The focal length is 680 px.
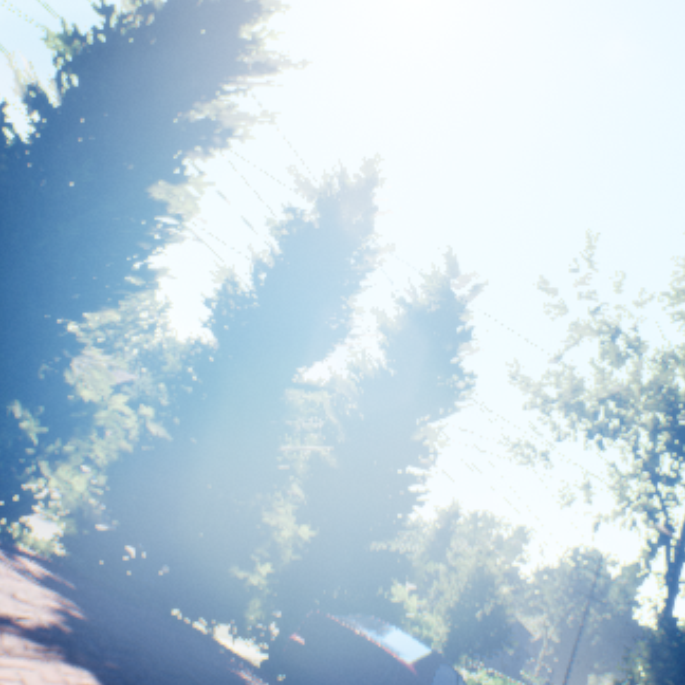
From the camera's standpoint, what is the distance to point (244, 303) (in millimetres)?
14306

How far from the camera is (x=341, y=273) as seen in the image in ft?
45.7

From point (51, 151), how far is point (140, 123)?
1.47 meters

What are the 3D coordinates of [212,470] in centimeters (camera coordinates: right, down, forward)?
(-253, 242, 1388)

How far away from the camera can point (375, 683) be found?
912cm

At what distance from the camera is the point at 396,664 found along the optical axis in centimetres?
919

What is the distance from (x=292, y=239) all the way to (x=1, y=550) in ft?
28.3

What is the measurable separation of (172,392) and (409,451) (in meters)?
7.17

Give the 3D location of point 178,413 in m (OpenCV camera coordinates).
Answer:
(-3.15, 1.28, 13.58)

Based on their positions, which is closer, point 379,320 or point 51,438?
point 51,438

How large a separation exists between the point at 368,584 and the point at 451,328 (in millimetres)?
7038

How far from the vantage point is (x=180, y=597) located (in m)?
13.5

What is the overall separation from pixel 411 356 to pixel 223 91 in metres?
9.78

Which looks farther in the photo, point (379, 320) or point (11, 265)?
point (379, 320)

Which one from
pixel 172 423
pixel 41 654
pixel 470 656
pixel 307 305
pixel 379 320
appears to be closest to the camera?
pixel 41 654

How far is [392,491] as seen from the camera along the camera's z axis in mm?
18768

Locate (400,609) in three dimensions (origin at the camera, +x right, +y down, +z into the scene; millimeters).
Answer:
(1591, 6892, 18614)

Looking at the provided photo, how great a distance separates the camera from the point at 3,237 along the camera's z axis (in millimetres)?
9388

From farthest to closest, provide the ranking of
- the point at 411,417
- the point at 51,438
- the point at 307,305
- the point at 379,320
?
the point at 379,320, the point at 411,417, the point at 307,305, the point at 51,438

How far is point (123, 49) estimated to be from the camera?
1021cm

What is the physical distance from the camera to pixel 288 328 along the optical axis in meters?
14.3

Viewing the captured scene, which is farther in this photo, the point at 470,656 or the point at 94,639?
the point at 470,656

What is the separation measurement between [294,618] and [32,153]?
1248 centimetres
